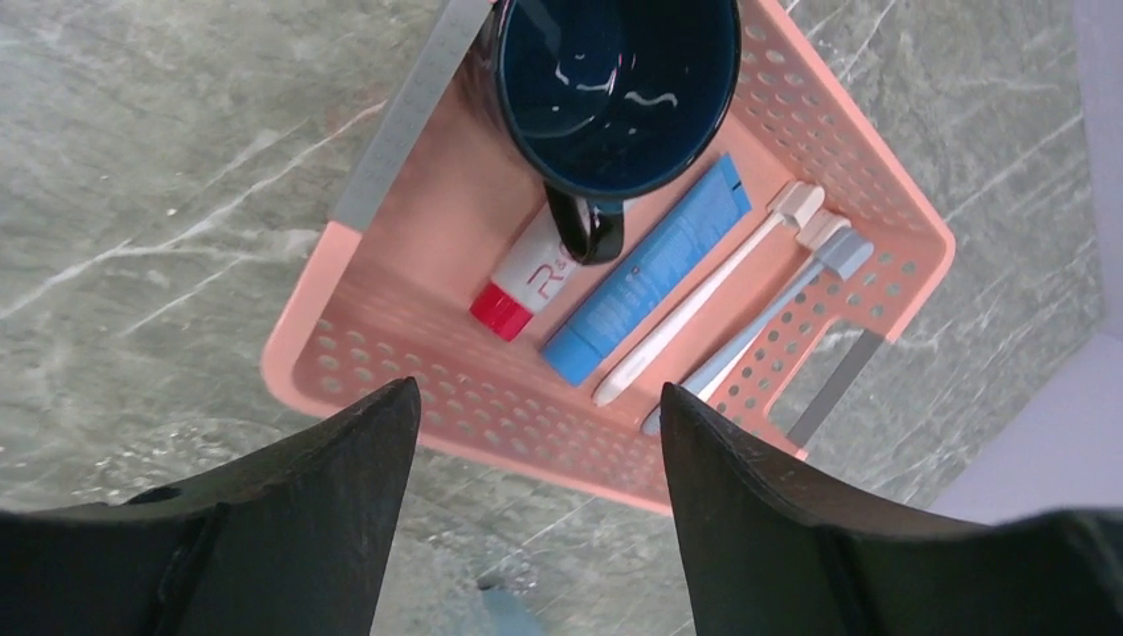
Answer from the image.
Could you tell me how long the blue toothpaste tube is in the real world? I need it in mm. 150
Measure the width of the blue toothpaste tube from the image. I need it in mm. 30
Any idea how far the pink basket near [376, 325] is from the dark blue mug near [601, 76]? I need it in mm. 155
